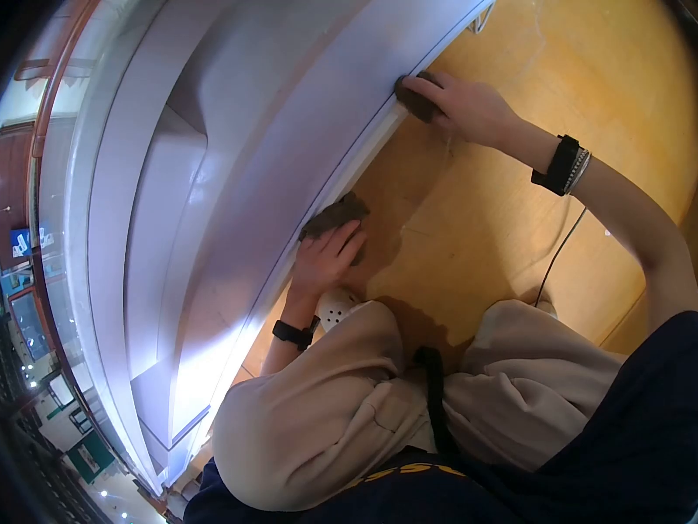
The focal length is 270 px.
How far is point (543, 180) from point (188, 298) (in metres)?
0.390

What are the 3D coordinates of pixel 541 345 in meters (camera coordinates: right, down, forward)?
(0.228, 0.099, 0.249)

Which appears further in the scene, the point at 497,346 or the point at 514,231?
the point at 514,231

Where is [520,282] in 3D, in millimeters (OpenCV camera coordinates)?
(338, 39, 454)

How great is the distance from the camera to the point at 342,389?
0.819 feet

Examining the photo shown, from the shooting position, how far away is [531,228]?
1.388 ft

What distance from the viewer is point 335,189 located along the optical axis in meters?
0.350

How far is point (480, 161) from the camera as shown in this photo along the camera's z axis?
0.430 m

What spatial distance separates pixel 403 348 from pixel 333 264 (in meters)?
0.305

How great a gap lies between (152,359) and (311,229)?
0.286m

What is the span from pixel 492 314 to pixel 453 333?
107 mm

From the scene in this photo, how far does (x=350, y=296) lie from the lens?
540mm

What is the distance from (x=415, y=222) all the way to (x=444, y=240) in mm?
66

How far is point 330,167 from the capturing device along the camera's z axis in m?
0.323

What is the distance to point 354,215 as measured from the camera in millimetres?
374

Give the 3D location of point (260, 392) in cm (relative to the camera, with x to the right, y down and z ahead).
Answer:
(-7.6, 10.6, 19.6)

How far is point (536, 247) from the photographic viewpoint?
428 mm

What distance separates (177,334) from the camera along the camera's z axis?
0.228 m

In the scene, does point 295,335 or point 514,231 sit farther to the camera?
point 514,231

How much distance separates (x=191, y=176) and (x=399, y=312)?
1.554 ft
